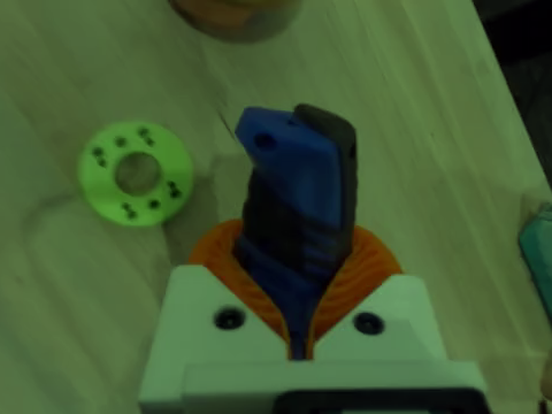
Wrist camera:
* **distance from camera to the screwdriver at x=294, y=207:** 0.16 meters.
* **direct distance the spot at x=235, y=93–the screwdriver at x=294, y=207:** 0.25 meters.
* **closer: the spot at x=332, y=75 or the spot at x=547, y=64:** The spot at x=332, y=75.
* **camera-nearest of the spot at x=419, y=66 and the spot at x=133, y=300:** The spot at x=133, y=300.
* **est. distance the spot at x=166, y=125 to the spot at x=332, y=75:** 0.17 meters.
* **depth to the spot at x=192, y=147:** 0.37 meters.
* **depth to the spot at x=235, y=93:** 0.38 meters.
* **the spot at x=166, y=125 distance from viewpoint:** 0.37 meters.
